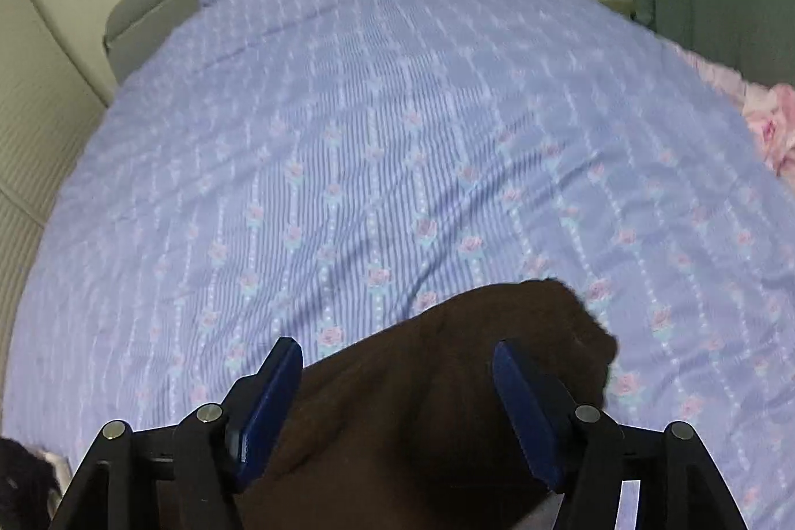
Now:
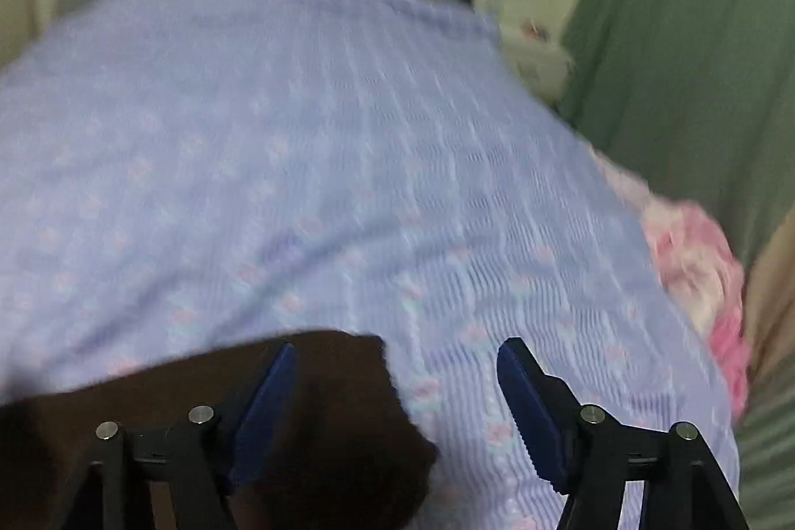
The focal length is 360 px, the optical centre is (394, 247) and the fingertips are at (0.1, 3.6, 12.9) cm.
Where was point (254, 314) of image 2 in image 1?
[444, 259]
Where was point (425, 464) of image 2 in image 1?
[608, 355]
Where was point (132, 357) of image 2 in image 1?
[339, 326]
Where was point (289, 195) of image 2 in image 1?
[440, 153]
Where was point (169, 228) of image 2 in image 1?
[339, 210]
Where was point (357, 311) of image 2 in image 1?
[528, 236]
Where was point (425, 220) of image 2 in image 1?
[561, 147]
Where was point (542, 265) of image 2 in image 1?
[666, 167]
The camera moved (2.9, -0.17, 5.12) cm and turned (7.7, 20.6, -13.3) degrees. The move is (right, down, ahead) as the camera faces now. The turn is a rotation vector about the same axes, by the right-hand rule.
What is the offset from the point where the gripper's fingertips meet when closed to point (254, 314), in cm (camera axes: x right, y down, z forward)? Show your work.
In image 1: (444, 259)
Lens distortion: too large to triangulate
Estimated depth ≈ 25.7 cm
Right of the camera ≈ -10.7 cm
Down from the camera ≈ 5.1 cm
From the fingertips = (right, down, depth) − fingertips = (-10.7, 5.1, 25.7) − (0.1, 3.6, 12.9) = (-10.8, 1.5, 12.8) cm
Would closing now pinch that exact spot? no
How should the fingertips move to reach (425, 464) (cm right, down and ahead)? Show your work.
In image 1: (608, 355)
Lens distortion: too large to triangulate
Estimated depth ≈ 21.0 cm
Right of the camera ≈ 2.1 cm
Down from the camera ≈ 14.7 cm
From the fingertips = (right, down, depth) − fingertips = (2.1, 14.7, 21.0) − (0.1, 3.6, 12.9) = (2.0, 11.1, 8.1) cm
Would closing now pinch that exact spot? no
